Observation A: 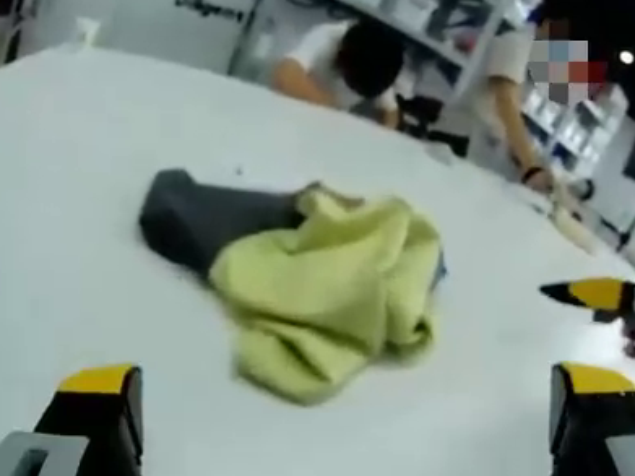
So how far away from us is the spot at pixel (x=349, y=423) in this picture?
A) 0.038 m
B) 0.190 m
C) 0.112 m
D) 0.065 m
B
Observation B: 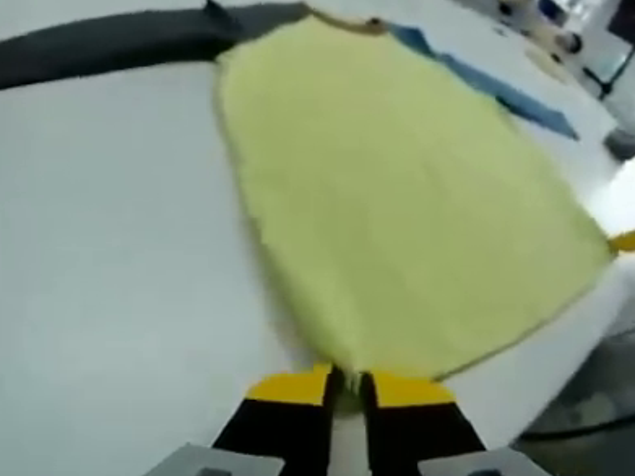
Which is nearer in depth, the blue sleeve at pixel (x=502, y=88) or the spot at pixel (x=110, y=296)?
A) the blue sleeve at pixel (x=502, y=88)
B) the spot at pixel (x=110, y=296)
B
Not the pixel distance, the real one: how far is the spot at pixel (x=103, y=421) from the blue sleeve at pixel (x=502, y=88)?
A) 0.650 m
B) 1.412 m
A
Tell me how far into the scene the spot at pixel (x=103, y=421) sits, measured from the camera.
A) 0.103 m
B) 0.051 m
A
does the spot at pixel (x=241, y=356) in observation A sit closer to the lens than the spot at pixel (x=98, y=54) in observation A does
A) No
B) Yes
B
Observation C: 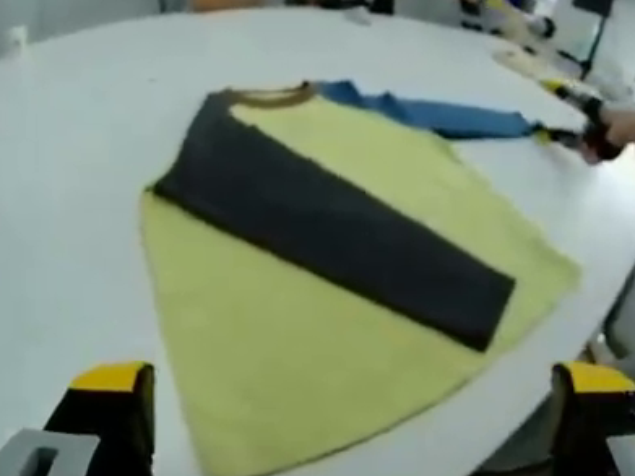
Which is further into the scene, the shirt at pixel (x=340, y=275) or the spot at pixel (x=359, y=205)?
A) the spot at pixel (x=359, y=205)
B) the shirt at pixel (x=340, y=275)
A
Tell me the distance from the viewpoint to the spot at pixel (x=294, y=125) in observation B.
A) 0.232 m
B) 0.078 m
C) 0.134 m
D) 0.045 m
A
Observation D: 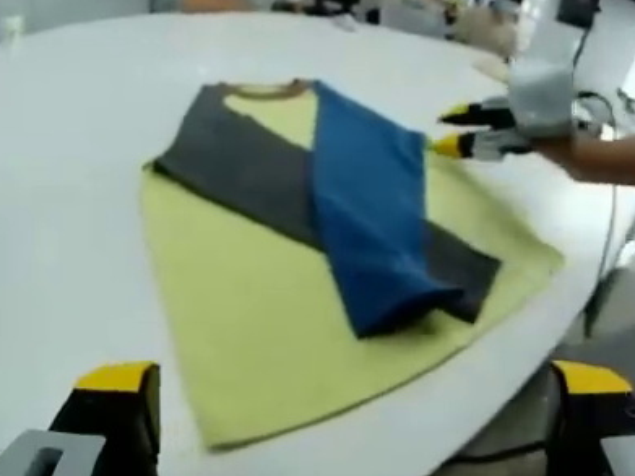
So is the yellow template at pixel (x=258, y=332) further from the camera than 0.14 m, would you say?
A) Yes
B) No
A
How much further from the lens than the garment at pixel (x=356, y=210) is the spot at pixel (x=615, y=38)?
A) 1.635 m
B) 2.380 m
B
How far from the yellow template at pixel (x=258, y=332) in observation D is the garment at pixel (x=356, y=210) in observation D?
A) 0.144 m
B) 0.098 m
A
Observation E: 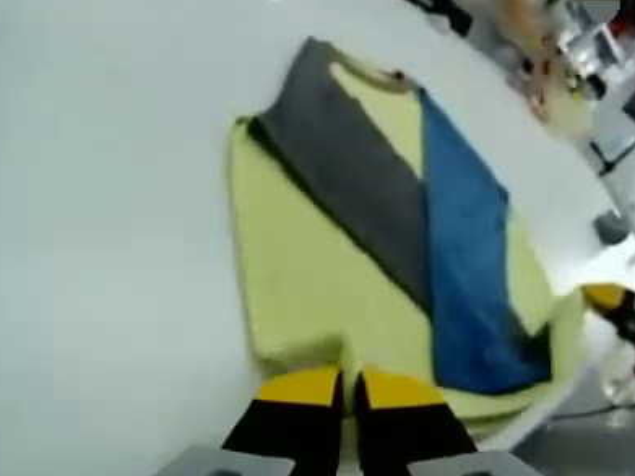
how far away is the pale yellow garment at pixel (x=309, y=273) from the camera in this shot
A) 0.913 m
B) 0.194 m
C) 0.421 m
B
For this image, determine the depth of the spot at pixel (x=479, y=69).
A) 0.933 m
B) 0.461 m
A
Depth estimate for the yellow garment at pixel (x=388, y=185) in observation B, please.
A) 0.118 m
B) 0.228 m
B
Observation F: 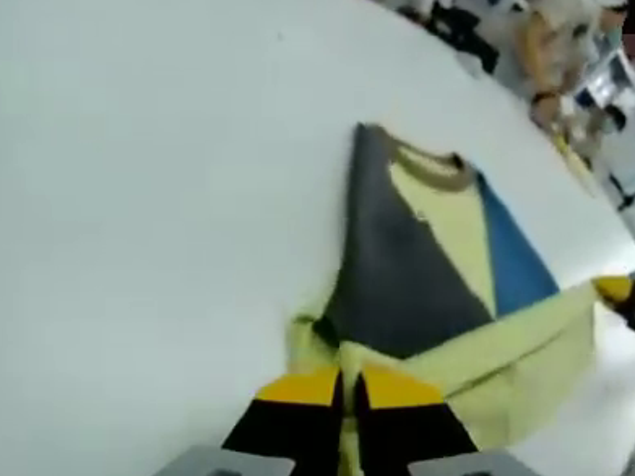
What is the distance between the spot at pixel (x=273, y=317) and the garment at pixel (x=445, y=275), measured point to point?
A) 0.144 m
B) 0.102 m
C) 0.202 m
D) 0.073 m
A
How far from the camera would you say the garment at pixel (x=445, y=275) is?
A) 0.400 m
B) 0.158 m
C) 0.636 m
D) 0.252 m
D
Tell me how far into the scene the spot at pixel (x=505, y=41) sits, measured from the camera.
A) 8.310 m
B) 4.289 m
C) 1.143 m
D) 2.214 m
C
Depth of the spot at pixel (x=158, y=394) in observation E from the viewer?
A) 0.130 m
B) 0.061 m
A
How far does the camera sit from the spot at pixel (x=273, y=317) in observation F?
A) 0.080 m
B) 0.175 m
B
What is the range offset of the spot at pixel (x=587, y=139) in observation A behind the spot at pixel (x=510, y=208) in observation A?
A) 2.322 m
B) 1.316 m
A
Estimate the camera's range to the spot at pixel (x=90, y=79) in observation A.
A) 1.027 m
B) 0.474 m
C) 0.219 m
B
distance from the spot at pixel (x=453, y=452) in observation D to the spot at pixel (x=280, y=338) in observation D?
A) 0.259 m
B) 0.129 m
B
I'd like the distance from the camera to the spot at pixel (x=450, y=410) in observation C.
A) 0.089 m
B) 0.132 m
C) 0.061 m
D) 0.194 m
D
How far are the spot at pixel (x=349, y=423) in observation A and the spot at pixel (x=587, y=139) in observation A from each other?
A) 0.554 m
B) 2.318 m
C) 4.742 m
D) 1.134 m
C
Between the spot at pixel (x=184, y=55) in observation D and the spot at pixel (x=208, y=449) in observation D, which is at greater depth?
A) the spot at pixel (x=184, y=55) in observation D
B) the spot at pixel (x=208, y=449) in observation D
A
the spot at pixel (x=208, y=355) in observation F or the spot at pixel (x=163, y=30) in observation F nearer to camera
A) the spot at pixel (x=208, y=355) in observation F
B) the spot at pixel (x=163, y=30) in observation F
A
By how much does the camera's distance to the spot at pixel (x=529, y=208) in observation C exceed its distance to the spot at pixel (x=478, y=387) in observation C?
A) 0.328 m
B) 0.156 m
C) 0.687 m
B
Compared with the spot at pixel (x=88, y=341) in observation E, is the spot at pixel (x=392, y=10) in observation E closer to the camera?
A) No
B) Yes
A
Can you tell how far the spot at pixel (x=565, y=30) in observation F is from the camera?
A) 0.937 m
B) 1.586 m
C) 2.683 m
A
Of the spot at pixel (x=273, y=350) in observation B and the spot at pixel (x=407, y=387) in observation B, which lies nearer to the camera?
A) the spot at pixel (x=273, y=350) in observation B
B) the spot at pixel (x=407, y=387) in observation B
B
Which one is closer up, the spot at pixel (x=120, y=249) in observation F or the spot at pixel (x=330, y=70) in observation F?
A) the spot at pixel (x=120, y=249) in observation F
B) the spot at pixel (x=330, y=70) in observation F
A
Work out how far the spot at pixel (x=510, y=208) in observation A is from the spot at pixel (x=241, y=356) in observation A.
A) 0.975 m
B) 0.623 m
A
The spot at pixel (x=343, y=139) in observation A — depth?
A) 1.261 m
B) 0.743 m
B
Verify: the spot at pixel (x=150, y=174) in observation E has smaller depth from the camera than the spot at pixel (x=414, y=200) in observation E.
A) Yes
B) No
A
